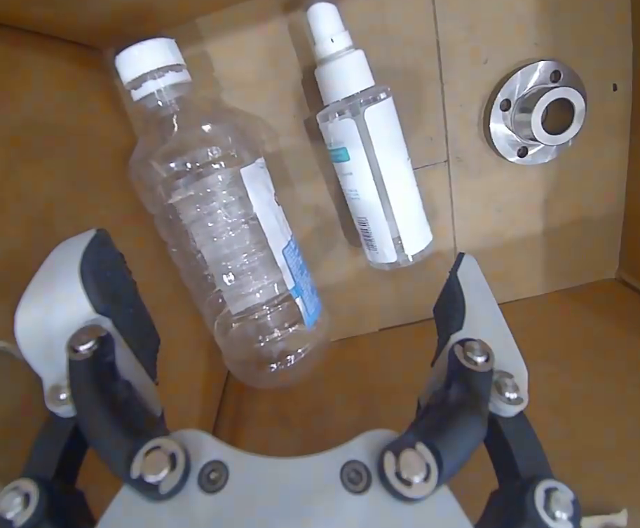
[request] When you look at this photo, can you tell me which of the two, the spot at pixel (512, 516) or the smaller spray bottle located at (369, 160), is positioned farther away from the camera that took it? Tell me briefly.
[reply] The smaller spray bottle located at (369, 160) lies farther out.
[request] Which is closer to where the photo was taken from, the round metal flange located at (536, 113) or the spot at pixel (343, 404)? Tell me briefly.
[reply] I'd say the round metal flange located at (536, 113).
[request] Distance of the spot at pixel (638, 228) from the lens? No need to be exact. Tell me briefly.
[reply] It's about 22 cm away.
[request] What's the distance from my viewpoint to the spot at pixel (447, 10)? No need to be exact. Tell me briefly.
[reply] Close to 17 cm.
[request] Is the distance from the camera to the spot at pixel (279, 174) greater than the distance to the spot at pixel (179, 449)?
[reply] Yep
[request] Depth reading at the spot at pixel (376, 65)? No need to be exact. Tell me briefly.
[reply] That's 18 cm.
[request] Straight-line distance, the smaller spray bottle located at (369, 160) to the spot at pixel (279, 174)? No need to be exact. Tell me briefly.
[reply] approx 6 cm
